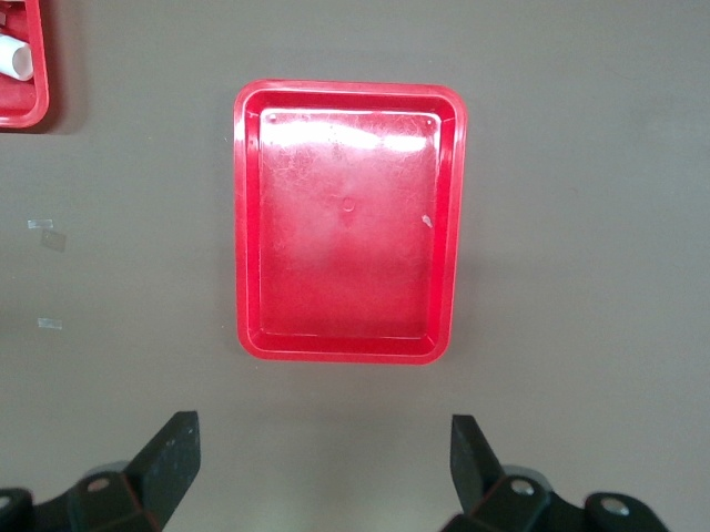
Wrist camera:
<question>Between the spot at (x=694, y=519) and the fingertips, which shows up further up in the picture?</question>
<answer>the fingertips</answer>
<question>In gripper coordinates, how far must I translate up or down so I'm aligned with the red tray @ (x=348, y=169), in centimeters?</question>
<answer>up by 14 cm</answer>
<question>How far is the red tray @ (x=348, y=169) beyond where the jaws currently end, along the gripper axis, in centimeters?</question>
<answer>38 cm</answer>
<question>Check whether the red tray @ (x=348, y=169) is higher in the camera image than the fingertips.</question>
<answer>yes</answer>
